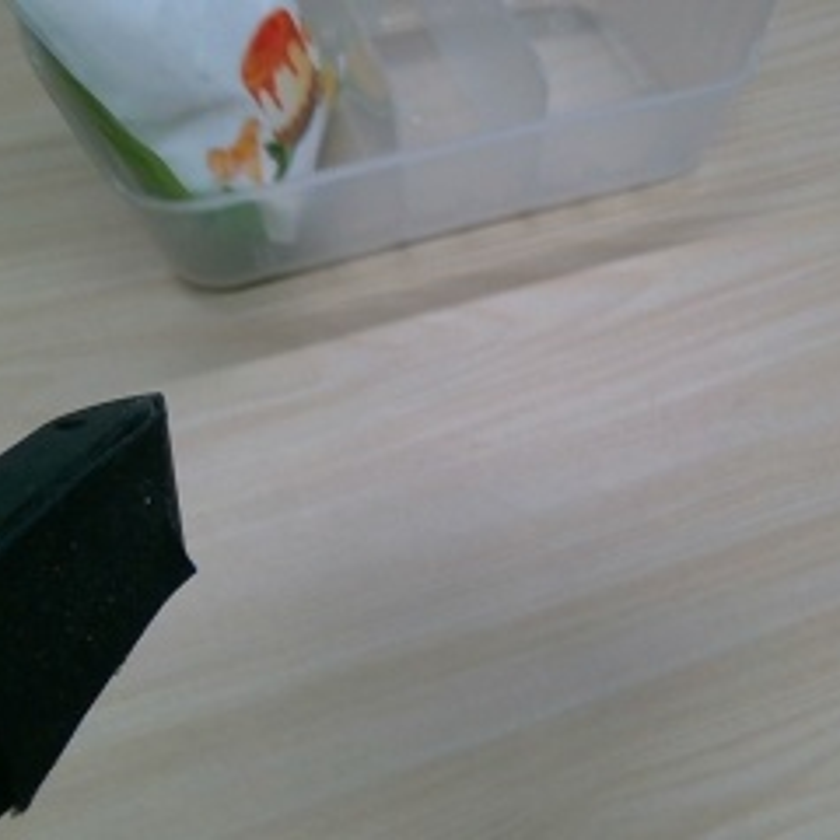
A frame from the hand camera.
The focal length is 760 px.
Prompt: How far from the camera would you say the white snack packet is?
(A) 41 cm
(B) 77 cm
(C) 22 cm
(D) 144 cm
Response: (C) 22 cm

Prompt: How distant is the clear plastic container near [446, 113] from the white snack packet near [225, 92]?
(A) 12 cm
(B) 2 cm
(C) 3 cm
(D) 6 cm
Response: (A) 12 cm

